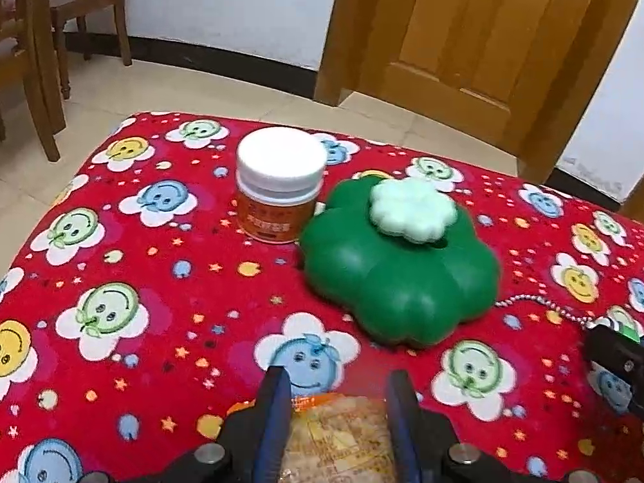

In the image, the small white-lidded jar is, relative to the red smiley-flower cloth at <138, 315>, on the right.
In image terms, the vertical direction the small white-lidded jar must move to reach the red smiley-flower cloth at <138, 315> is down.
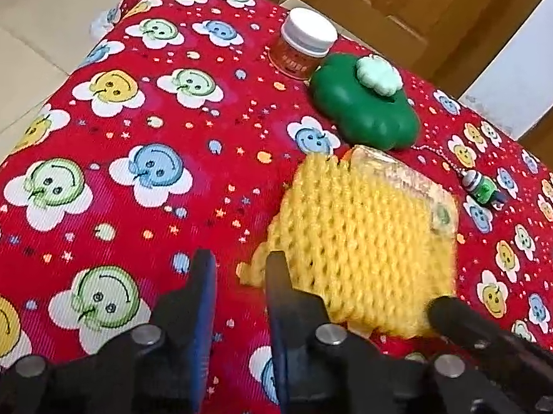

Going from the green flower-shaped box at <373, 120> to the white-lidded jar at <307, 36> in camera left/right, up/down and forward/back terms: 4.6 centimetres left, 6.0 centimetres up and 0.3 centimetres forward.
